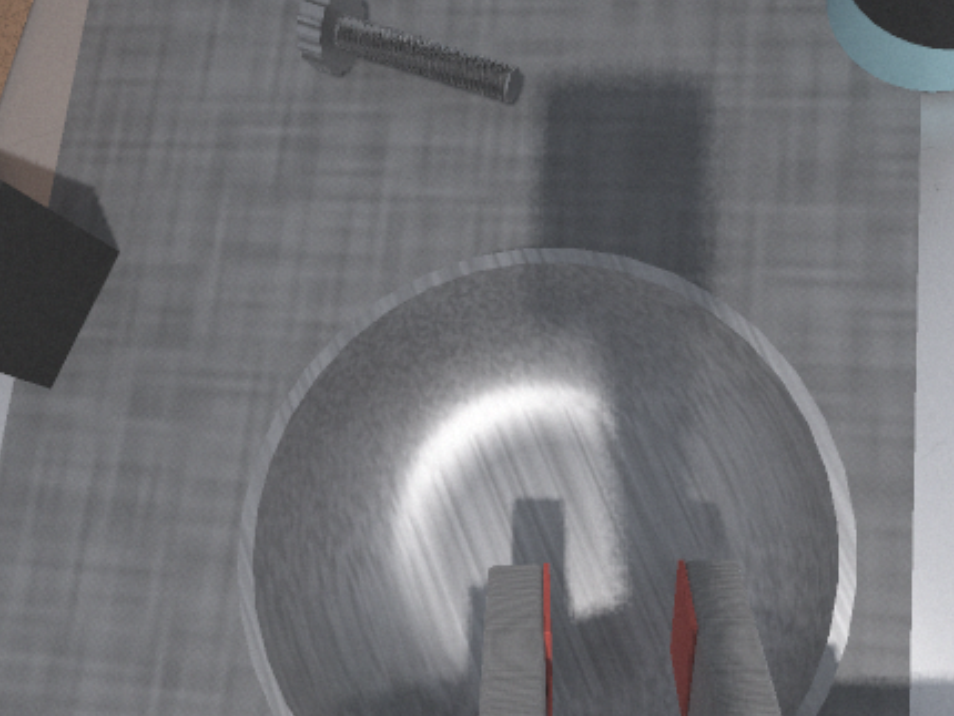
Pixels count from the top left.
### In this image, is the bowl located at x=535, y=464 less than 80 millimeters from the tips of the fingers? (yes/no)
yes

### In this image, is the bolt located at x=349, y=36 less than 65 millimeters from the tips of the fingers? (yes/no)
no

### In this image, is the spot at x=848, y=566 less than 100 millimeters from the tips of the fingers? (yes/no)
yes

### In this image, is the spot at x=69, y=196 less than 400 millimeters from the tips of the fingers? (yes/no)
yes

